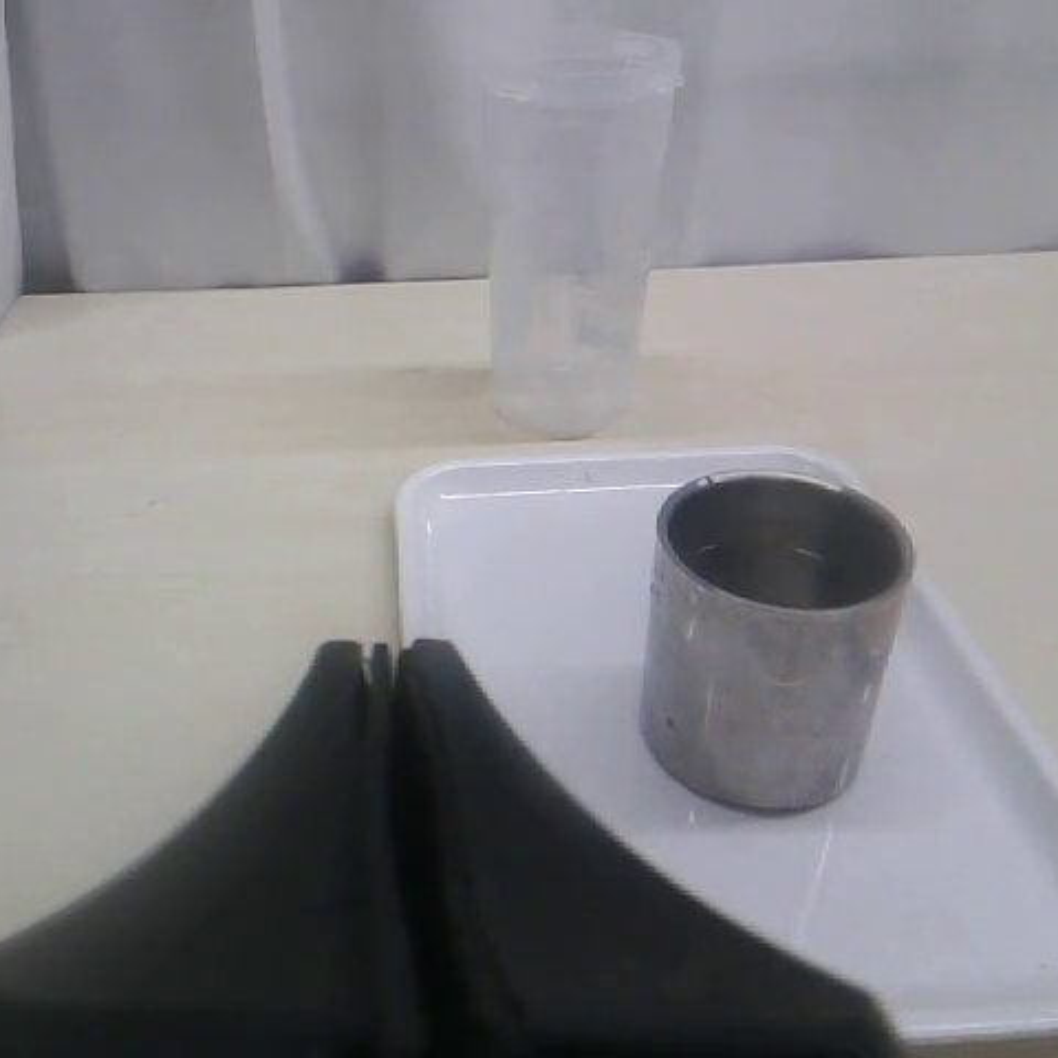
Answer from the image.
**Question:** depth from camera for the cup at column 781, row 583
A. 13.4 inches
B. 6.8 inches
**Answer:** A. 13.4 inches

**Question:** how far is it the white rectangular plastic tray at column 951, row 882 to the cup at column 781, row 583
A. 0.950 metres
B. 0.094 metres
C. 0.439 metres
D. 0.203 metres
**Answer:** B. 0.094 metres

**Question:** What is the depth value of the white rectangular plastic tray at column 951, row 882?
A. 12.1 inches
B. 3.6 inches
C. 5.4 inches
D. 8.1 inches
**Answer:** A. 12.1 inches

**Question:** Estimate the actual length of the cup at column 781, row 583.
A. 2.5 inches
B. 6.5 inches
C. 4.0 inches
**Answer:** C. 4.0 inches

